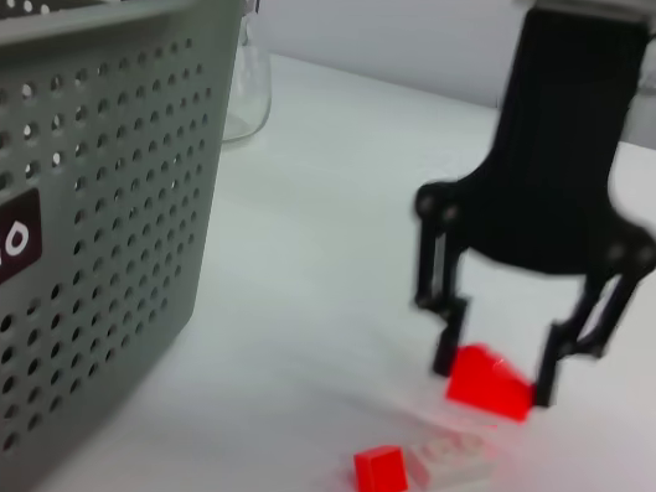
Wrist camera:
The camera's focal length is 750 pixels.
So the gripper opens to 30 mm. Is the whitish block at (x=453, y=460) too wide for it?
No

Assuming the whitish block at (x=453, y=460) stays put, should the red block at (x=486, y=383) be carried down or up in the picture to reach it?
down

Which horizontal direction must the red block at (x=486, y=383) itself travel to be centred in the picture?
left

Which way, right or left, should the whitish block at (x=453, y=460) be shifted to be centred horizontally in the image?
left

